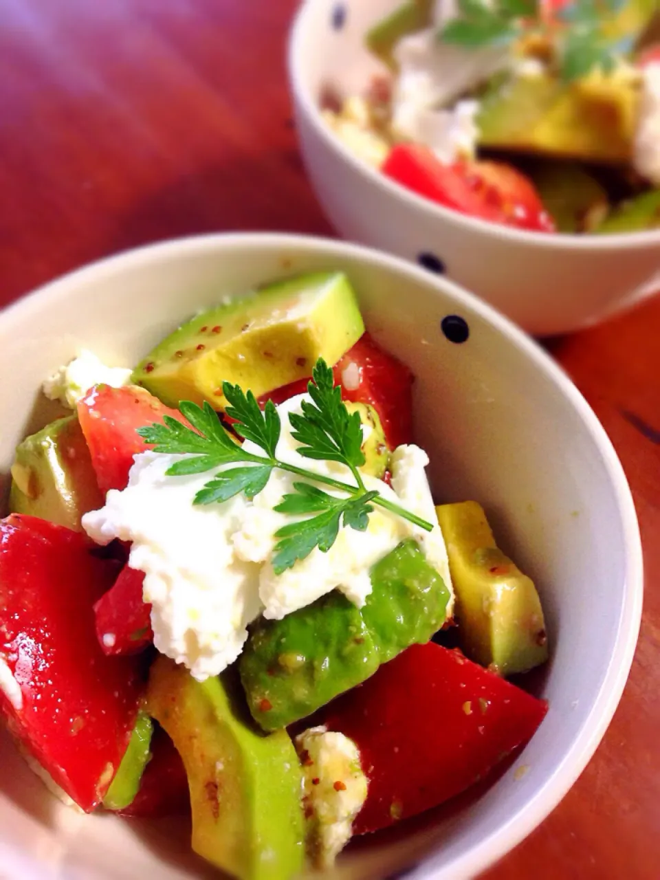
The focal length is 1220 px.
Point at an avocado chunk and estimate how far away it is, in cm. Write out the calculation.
Position in the image: (255, 341)
Edges: (135, 383), (355, 304)
Span in pixels = sqrt((355 - 135)^2 + (383 - 304)^2) = 234 px
True span ≈ 4.6 cm
Depth = focal length * true span / span in pixels = 1220 * 4.6 / 234 = 24.0 cm
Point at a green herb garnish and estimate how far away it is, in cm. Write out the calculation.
Position in the image: (256, 470)
Edges: (163, 417), (430, 522)
Span in pixels = sqrt((430 - 163)^2 + (522 - 417)^2) = 287 px
True span ≈ 5.1 cm
Depth = focal length * true span / span in pixels = 1220 * 5.1 / 287 = 21.7 cm
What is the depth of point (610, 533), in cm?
21.5
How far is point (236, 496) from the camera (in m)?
0.215
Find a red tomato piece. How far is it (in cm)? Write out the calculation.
Position in the image: (429, 731)
Edges: (361, 762), (518, 688)
Span in pixels = sqrt((518 - 361)^2 + (762 - 688)^2) = 174 px
True span ≈ 3.1 cm
Depth = focal length * true span / span in pixels = 1220 * 3.1 / 174 = 21.7 cm
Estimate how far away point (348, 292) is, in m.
0.245
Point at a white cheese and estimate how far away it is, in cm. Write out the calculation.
Position in the image: (241, 546)
Edges: (133, 566), (434, 517)
Span in pixels = sqrt((434 - 133)^2 + (566 - 517)^2) = 305 px
True span ≈ 5.2 cm
Depth = focal length * true span / span in pixels = 1220 * 5.2 / 305 = 20.8 cm
